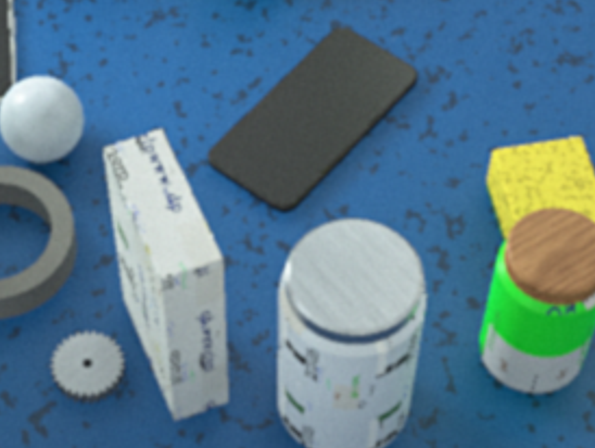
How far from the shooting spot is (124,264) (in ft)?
3.179

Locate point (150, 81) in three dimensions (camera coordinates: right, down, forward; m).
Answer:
(-0.103, -0.100, 1.129)

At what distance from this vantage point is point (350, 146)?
109.2 cm

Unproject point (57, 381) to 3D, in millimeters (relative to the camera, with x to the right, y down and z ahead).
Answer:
(-148, 97, 984)

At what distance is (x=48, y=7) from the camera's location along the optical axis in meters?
1.167

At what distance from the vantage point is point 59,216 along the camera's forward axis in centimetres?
103.5

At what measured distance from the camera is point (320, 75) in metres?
1.124

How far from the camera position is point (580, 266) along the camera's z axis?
911 mm

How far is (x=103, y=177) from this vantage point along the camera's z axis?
1083 millimetres

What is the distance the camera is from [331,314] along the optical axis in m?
0.853
